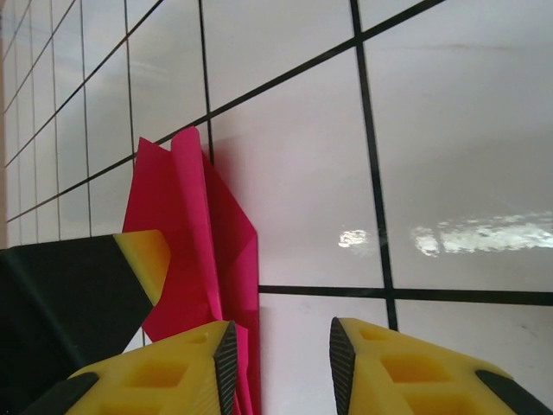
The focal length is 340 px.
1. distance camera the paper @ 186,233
The paper @ 186,233 has a depth from the camera of 18.6 cm.
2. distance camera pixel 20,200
Pixel 20,200 has a depth from the camera of 53.9 cm.
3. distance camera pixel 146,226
Pixel 146,226 has a depth from the camera of 19.4 cm.
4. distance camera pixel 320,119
Pixel 320,119 has a depth from the camera of 14.8 cm.
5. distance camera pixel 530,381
Pixel 530,381 has a depth from the camera of 9.8 cm.
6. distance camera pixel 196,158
Pixel 196,158 has a depth from the camera of 17.4 cm.
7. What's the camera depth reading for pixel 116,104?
Pixel 116,104 sits 29.1 cm from the camera.
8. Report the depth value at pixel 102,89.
Pixel 102,89 is at a depth of 31.1 cm.
